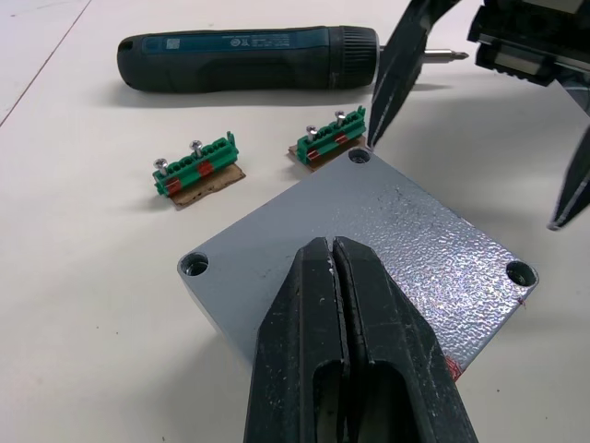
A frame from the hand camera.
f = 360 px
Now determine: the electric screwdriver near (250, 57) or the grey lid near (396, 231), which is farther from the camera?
the electric screwdriver
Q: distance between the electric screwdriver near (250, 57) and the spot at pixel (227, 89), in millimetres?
28 mm
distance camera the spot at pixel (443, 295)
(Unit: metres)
0.097 m
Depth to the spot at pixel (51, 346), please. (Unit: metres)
0.144 m
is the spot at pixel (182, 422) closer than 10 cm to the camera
nope
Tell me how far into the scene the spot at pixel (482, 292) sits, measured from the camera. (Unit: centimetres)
9.8 cm
